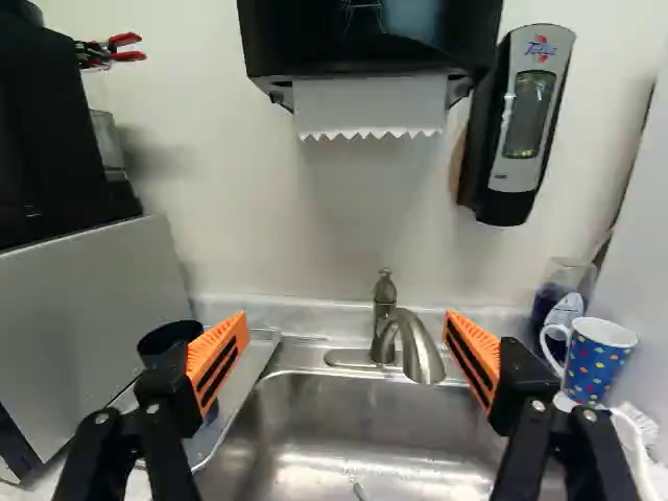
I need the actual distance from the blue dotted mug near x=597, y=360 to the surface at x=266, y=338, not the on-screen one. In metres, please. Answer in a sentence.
I get 0.654m.
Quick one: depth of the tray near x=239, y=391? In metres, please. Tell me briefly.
About 0.479m.
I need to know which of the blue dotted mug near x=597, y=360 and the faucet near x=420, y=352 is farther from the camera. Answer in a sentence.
The blue dotted mug sits farther back.
